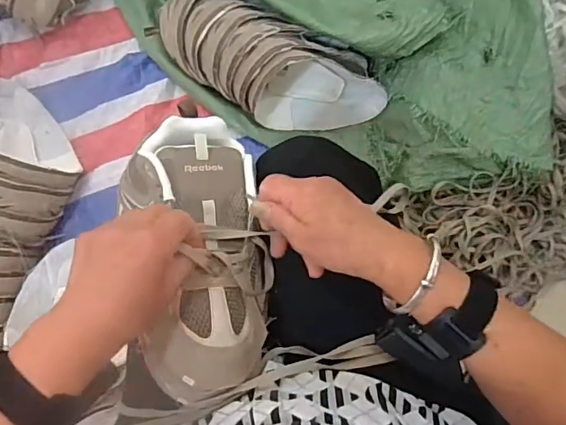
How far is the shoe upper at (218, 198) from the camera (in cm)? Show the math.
Opposite edges: (174, 115), (220, 391)
Physical size ≈ 24.9 cm
Apparent size = √((220 − 174)² + (391 − 115)²) = 280 px
Focal length ≈ 490 px
Depth = focal length × physical size / apparent size = 490 × 24.9 / 280 = 43.6 cm
